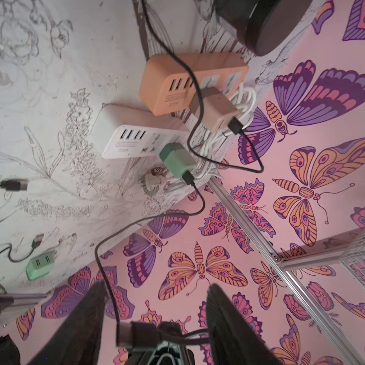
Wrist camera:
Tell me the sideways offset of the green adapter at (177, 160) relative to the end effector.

2.9 cm to the right, approximately.

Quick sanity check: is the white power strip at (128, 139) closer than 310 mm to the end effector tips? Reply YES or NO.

YES

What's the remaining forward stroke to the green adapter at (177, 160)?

The green adapter at (177, 160) is 21.7 cm ahead.

